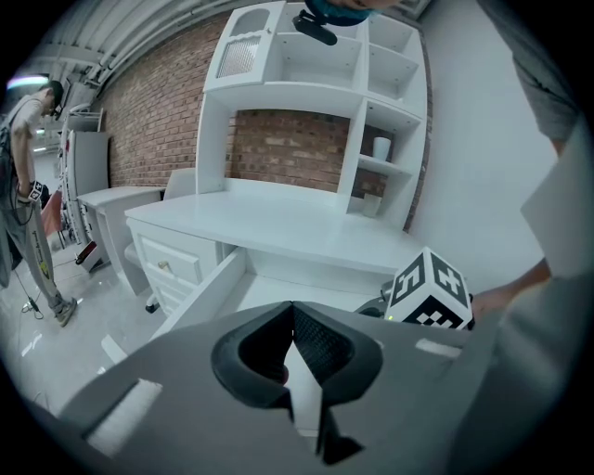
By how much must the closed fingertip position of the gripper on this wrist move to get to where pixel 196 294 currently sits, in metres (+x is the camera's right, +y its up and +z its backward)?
(-0.155, -0.033, -0.064)

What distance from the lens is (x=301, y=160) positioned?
0.79 m

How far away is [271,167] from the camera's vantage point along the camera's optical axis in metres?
0.82

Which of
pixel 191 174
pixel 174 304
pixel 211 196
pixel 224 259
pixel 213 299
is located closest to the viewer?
pixel 213 299

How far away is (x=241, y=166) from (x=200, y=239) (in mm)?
759

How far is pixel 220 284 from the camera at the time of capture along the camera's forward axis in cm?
23.4

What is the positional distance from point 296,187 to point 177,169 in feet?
3.27

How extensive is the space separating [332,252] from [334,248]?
2.2cm

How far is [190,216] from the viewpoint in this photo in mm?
316

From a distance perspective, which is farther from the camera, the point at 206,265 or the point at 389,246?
the point at 389,246

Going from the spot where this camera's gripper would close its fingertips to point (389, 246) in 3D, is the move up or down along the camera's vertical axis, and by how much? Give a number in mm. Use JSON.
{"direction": "up", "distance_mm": 27}

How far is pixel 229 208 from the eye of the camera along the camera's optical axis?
0.43 m

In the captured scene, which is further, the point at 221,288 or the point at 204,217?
the point at 204,217

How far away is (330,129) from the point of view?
700mm

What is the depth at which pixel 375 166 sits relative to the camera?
553 millimetres

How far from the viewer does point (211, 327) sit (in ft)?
0.20

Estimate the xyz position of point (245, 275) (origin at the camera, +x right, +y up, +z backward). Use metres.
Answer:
(-0.131, -0.102, -0.349)

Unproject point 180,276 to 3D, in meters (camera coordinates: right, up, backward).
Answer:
(-0.328, -0.116, -0.326)

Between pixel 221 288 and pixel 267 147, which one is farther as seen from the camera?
pixel 267 147

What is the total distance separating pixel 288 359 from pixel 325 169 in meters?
0.89

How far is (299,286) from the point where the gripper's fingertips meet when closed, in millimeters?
250

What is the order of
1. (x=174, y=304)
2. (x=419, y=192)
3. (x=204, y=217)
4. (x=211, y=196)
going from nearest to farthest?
1. (x=204, y=217)
2. (x=174, y=304)
3. (x=211, y=196)
4. (x=419, y=192)

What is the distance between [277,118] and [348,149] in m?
0.49

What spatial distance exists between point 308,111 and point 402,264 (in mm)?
920

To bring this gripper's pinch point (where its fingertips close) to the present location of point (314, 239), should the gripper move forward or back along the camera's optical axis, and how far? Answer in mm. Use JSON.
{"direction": "forward", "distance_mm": 186}

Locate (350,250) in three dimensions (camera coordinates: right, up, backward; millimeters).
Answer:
(110, -29, -272)

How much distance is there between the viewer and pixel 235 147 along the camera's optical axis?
0.79 meters
